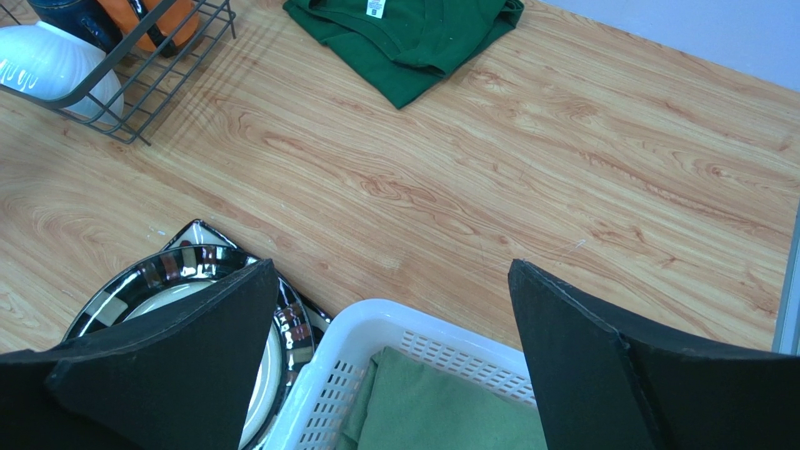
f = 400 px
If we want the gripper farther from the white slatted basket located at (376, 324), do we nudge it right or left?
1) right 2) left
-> 1
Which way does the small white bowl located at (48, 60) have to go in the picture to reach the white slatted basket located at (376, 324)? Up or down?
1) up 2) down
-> 2
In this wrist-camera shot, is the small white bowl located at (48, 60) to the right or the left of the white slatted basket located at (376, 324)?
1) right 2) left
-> 2
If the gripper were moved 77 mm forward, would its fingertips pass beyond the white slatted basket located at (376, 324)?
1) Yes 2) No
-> 1
